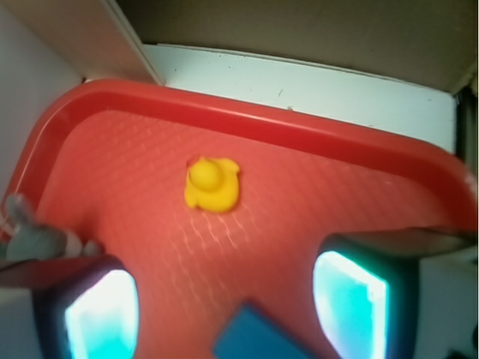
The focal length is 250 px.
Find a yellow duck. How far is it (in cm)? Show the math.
Pixel: (212, 190)
Endpoints: (210, 211), (213, 158)
Size in pixels = √((213 - 210)² + (211 - 158)²) = 53 px
True size ≈ 3.0 cm
Distance = focal length · true size / size in pixels = 250 · 3.0 / 53 = 14.2 cm
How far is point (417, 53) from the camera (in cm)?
13.9
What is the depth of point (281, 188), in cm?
15.0
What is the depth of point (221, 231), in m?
0.149
